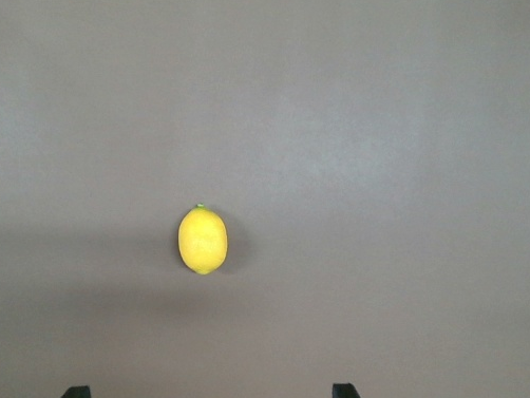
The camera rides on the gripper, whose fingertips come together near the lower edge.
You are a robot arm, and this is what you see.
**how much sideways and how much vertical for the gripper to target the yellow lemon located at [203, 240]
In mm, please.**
32 to the left, then 20 up

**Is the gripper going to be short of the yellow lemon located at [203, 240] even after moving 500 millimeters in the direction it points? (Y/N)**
N.

